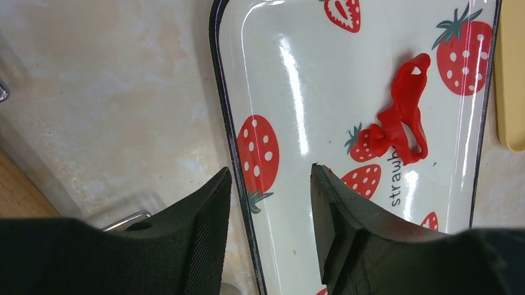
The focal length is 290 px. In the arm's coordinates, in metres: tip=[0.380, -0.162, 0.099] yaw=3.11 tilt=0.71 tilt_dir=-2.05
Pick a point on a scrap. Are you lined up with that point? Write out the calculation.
Scrap: pixel (404, 112)
Where the gripper would land if lowered straight down: (240, 139)
Error right in the image ≈ 0.146 m
Error up in the image ≈ 0.014 m
Image right, in the arm's axes = (cos(yaw), sin(yaw)) = (cos(3.11), sin(3.11)) = (-1.000, 0.032)
Image up, in the arm's axes = (-sin(yaw), cos(yaw)) = (-0.032, -1.000)
Move = error right × image right + error up × image up = 0.146 × (-1.000, 0.032) + 0.014 × (-0.032, -1.000) = (-0.146, -0.009) m
New position = tip + move = (0.380, -0.162) + (-0.146, -0.009) = (0.234, -0.171) m
Length of the move = √((-0.146)² + (-0.009)²) = 0.146 m
Lined up (within 0.02 m)? 0.146 ≥ 0.02, so no
